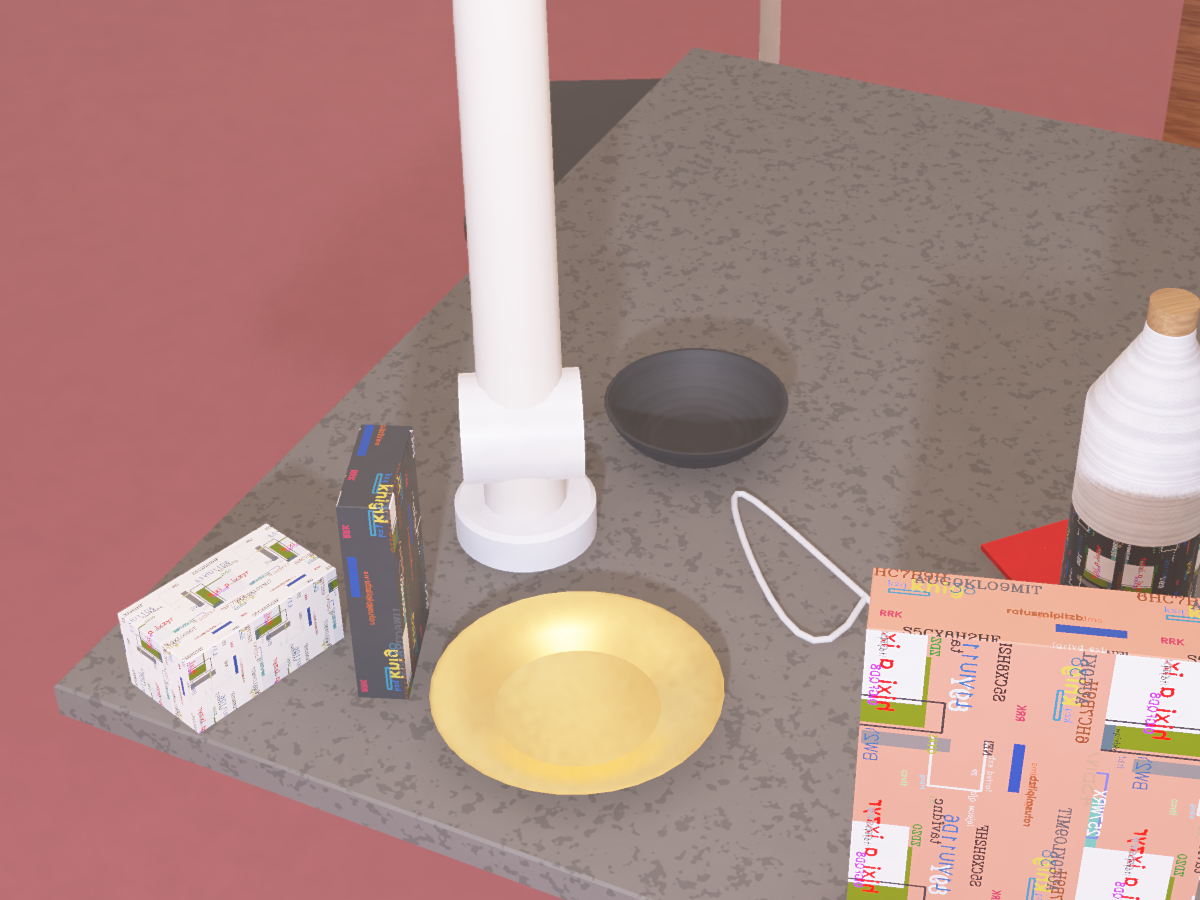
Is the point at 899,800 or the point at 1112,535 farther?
the point at 1112,535

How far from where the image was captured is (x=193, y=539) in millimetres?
2920

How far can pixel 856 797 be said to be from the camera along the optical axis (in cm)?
121.5

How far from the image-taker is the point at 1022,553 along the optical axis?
1.581 meters

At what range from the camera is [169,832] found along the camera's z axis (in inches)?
97.91

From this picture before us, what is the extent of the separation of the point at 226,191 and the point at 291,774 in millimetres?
2391

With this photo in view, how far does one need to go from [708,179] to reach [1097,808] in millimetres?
986

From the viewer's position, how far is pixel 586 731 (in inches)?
56.75

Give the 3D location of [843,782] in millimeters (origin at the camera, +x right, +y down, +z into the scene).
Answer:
(160, 219, 1404)

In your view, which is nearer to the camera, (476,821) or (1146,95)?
(476,821)

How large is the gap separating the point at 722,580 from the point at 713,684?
135mm

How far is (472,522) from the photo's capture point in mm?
1575

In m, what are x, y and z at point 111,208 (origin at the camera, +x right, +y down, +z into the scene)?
(-0.833, -0.412, 3.641)

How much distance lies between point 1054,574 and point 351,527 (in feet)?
1.724

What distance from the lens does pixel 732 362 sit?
173.5 cm

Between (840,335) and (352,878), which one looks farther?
(352,878)

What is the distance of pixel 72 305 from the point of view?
339.9 centimetres
